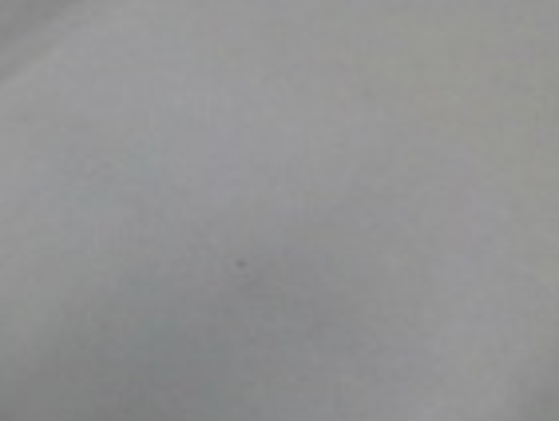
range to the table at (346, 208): 0.16 m
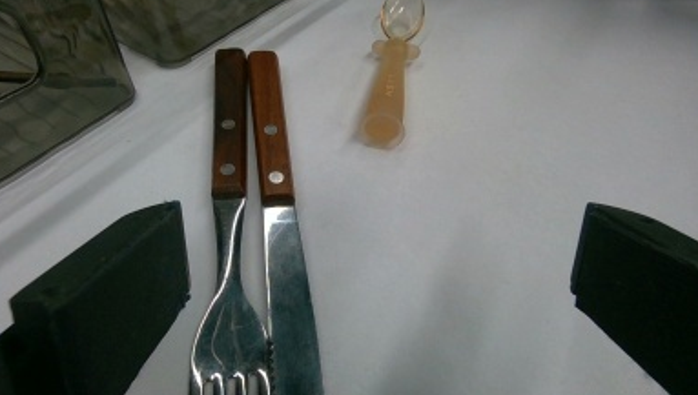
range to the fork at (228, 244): 0.14 m
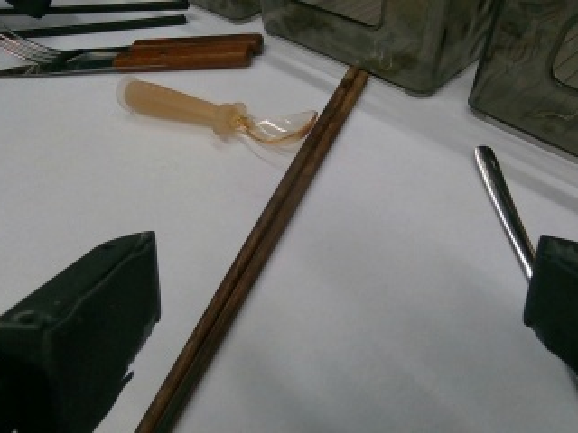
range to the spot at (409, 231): 0.16 m
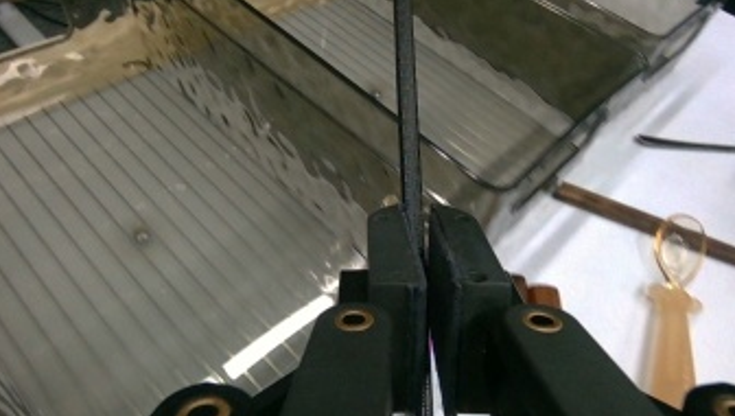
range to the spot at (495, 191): 0.19 m
